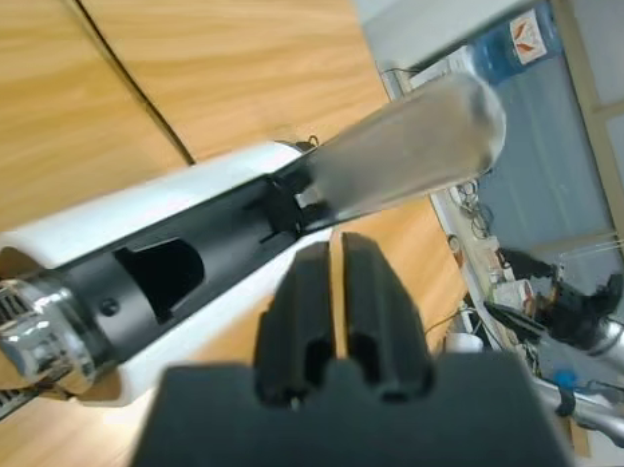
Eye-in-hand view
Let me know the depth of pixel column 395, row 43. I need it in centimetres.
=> 226.9 centimetres
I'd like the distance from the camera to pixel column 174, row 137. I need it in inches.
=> 19.6 inches
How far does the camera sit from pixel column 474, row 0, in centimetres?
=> 202.9 centimetres
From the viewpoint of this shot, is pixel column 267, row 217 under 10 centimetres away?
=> no
